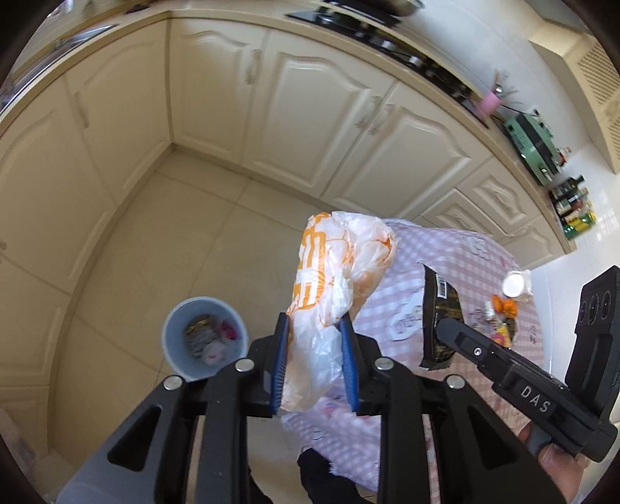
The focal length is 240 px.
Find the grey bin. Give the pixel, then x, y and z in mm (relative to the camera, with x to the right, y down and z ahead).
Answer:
(205, 336), at (-375, 275, 751)

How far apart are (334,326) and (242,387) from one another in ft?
0.18

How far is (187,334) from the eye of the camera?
0.72 m

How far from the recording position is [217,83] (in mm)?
642

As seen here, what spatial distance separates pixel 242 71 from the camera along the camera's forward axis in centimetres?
58.9

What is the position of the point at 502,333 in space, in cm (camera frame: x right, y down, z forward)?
(31.3, 12.3, 28.5)

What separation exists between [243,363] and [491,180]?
0.96 m

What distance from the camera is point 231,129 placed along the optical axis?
839mm

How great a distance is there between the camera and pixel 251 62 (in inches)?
21.75

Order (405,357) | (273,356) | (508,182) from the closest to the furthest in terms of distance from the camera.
(273,356), (405,357), (508,182)

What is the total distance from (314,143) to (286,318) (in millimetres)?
839

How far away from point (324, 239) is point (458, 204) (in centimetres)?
93.3

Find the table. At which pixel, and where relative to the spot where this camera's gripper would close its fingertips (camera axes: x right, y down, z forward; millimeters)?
[457, 252], offset (250, -46, 223)

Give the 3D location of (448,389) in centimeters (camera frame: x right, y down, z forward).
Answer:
(4.5, 4.3, 6.1)

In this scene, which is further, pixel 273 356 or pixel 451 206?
pixel 451 206

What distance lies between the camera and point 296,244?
1.07 meters

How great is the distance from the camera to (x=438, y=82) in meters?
0.56

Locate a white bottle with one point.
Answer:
(515, 285)

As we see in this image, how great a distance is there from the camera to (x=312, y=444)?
0.47 meters

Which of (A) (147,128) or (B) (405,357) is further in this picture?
(A) (147,128)
